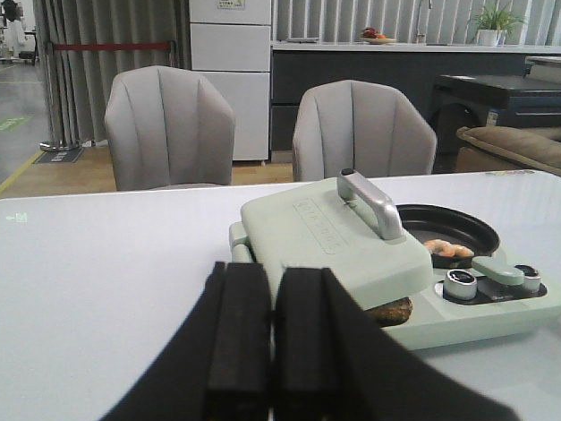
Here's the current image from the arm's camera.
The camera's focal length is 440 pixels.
Prompt: If I drew a straight line from the surface at 116,288 to the surface at 256,68, how long would it be?
Options: 9 feet | 18 feet
Response: 9 feet

Prompt: Tell me the depth offset from the surface at 378,216 to the surface at 226,167.
Options: 4 feet | 9 feet
Response: 4 feet

Prompt: For this image, determine the depth of the surface at 394,145.
Options: 16 feet | 5 feet | 9 feet | 3 feet
Response: 5 feet

Prompt: How far back from the lens is the surface at 116,288?
Options: 2 feet | 1 foot
Response: 2 feet

Prompt: Depth check: is the surface at 332,184 in front of the surface at 157,102 from the camera's point of view?
Options: No | Yes
Response: Yes

